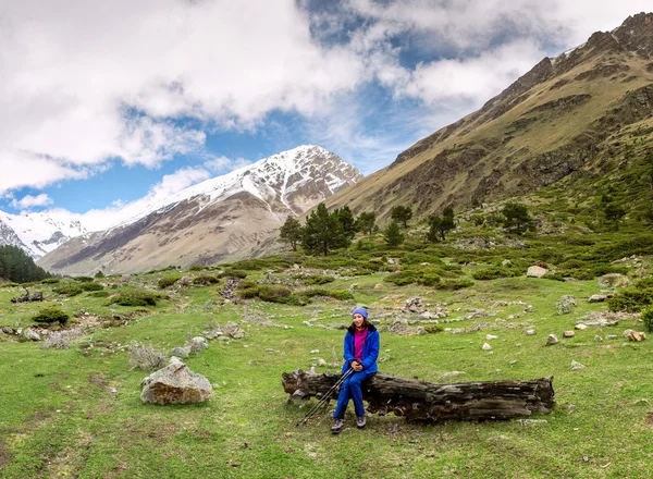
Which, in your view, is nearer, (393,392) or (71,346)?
(393,392)

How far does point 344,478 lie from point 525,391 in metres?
4.08

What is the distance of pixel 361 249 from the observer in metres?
63.5

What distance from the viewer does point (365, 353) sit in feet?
31.0

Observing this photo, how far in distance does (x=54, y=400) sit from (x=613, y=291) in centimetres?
2321

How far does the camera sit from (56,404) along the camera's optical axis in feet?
30.6

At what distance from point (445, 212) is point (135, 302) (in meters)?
65.9

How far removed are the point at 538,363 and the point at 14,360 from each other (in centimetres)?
1575

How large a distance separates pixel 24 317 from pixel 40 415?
14026 mm

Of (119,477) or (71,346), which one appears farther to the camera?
(71,346)

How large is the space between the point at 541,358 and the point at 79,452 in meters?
11.8

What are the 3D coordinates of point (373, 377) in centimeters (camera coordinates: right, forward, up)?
(111, 906, -322)

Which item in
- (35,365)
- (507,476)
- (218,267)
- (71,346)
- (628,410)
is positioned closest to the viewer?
(507,476)

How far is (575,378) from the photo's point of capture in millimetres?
9359

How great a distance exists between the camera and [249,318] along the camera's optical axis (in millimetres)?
23047

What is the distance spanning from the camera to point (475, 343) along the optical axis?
14.7 meters

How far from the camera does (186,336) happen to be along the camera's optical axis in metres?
17.6

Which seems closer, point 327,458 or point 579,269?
point 327,458

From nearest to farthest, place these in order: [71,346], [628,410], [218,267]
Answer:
[628,410] → [71,346] → [218,267]

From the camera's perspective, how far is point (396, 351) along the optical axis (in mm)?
15273

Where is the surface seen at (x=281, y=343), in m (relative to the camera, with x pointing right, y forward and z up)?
(-2.08, 17.83, -4.78)

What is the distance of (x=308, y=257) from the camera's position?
2298 inches

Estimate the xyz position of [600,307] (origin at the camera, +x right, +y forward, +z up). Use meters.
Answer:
(11.26, 15.93, -2.80)
